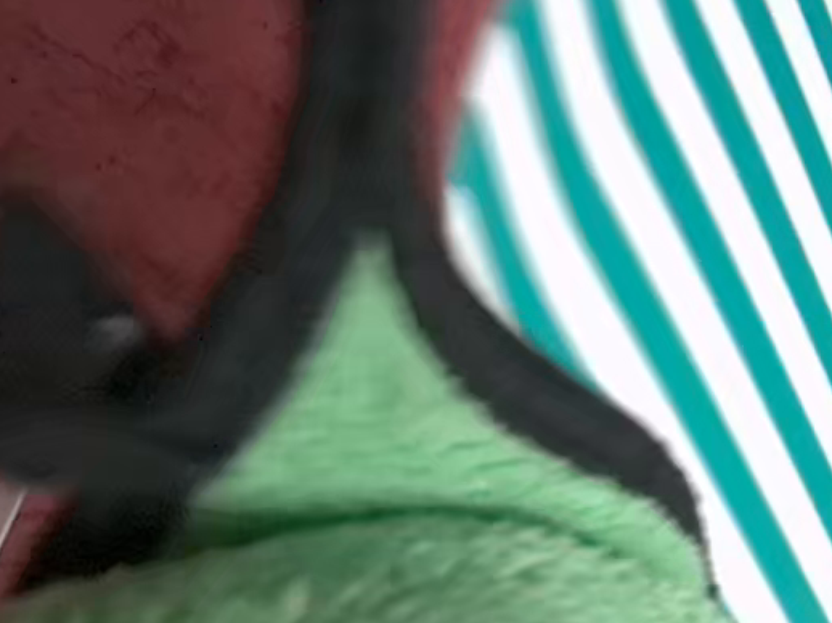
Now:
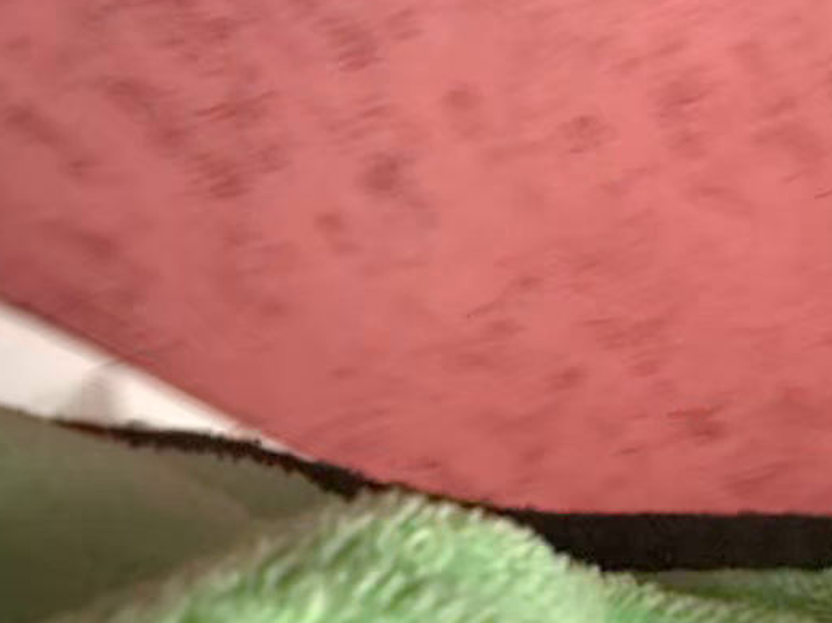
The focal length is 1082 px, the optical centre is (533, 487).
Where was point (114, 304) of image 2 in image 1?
out of view
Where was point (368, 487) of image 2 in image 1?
moved
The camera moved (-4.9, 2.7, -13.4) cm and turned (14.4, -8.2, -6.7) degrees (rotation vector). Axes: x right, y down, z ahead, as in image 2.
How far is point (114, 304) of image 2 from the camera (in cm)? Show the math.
Match in image 1: out of view, so can't triangulate
Depth by eye ≈ 54.4 cm
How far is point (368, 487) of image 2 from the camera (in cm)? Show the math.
Match in image 1: it moved, so can't triangulate
Depth by eye ≈ 10.9 cm
